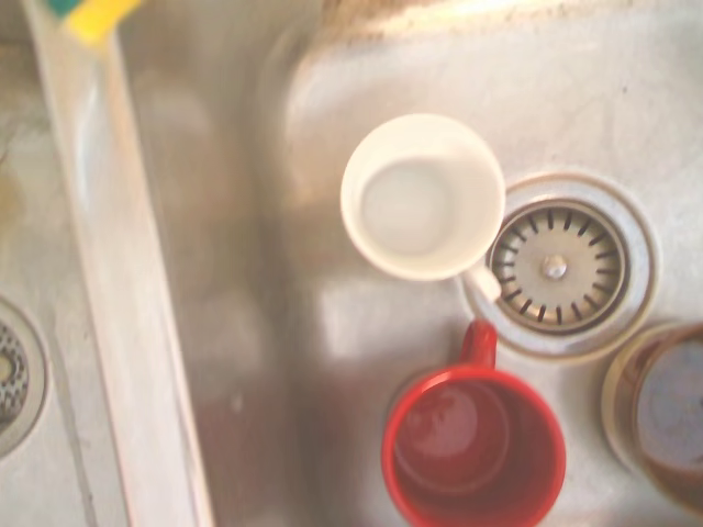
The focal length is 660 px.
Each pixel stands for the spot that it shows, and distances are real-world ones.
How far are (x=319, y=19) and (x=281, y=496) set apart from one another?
28.6 cm

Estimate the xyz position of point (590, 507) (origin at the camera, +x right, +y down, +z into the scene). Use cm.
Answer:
(14.7, 15.4, 42.6)

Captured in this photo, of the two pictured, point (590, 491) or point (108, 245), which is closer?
point (108, 245)

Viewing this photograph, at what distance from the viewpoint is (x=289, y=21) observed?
411 millimetres

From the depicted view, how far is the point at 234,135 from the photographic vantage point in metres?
0.38

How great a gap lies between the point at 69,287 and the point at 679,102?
409mm

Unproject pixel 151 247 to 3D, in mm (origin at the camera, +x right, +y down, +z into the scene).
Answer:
(-74, -7, 232)

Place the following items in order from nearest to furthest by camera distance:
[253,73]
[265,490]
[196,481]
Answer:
[196,481] → [265,490] → [253,73]

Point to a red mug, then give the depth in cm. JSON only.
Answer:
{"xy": [473, 450], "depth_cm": 42.3}

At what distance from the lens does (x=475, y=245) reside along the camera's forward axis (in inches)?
13.79

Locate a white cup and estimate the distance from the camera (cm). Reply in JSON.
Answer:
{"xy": [423, 197], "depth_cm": 41.4}

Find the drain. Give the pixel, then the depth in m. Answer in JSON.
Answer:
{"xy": [557, 264], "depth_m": 0.427}

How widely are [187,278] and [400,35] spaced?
24.4 centimetres

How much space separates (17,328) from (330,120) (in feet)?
0.81

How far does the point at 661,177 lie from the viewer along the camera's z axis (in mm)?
421

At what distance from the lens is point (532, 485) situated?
363mm

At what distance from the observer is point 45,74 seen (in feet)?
0.77

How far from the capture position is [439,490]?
41.4 cm

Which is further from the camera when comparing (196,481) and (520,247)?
(520,247)

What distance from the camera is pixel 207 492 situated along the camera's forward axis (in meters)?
0.23
